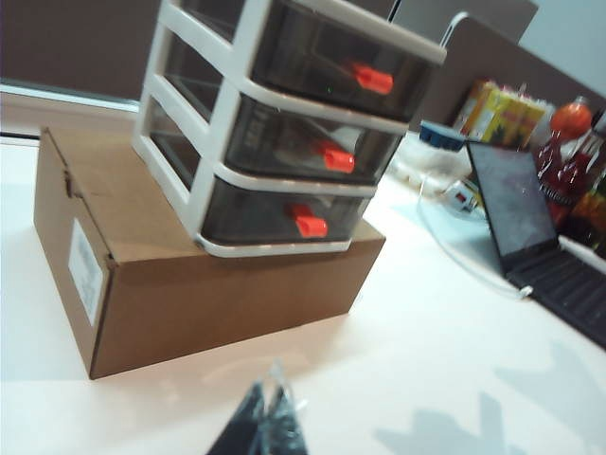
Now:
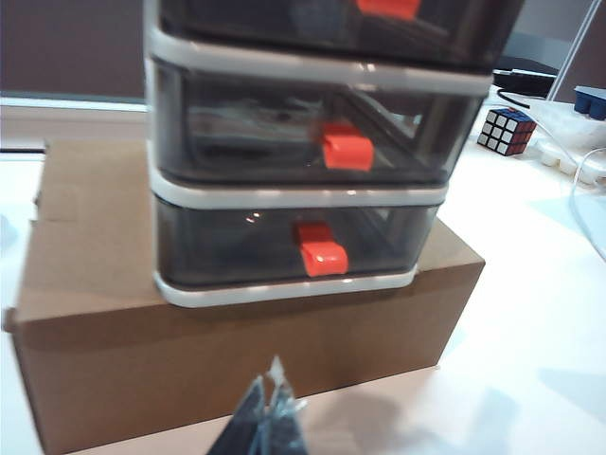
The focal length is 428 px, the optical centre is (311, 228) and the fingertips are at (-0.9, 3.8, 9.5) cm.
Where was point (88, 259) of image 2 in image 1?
[139, 223]
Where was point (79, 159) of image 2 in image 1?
[81, 146]
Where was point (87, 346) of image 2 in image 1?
[152, 284]
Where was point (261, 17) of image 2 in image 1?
[308, 81]
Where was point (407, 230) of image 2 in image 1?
[349, 213]
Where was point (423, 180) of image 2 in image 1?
[365, 181]
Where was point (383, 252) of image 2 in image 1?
[336, 226]
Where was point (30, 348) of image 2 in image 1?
[121, 282]
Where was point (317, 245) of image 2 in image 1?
[307, 218]
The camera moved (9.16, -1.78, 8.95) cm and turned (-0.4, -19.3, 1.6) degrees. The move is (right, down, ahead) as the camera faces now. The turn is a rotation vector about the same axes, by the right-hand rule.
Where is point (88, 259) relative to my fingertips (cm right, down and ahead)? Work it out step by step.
Same point in image 1: (139, 223)
Lens distortion: small
Corrected for the turn = (139, 223) rotated by (0.4, 19.3, -1.6) degrees = (291, 223)
Shift in x = 291 - 88 = 203 px
Pixels from centre = 291 - 311 = -20 px
Depth = (focal length × move right - pixels from centre × move ahead) / shift = (428 × 9.16 - (-20) × 8.95) / 203 = (3920.48 - (-179)) / 203 = 4099.48 / 203 = 20.2 cm
Right of the camera = (x - centre x) × depth / focal length = (88 - 311) × 20.2 / 428 = -10.5 cm
Down from the camera = (y - centre y) × depth / focal length = (259 - 228) × 20.2 / 428 = 1.5 cm
Offset = (right, down, depth) - fingertips = (-10.5, 1.5, 20.2) - (-0.9, 3.8, 9.5) = (-9.6, -2.3, 10.7) cm
Is that point where the fingertips would close? no
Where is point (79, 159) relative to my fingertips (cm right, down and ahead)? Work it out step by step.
Same point in image 1: (81, 146)
Lens distortion: small
Corrected for the turn = (81, 146) rotated by (0.4, 19.3, -1.6) degrees = (241, 156)
Shift in x = 241 - 79 = 162 px
Pixels from centre = 241 - 311 = -70 px
Depth = (focal length × move right - pixels from centre × move ahead) / shift = (428 × 9.16 - (-70) × 8.95) / 162 = (3920.48 - (-626.5)) / 162 = 4546.98 / 162 = 28.1 cm
Right of the camera = (x - centre x) × depth / focal length = (79 - 311) × 28.1 / 428 = -15.2 cm
Down from the camera = (y - centre y) × depth / focal length = (159 - 228) × 28.1 / 428 = -4.5 cm
Offset = (right, down, depth) - fingertips = (-15.2, -4.5, 28.1) - (-0.9, 3.8, 9.5) = (-14.3, -8.3, 18.6) cm
Is that point where the fingertips would close? no
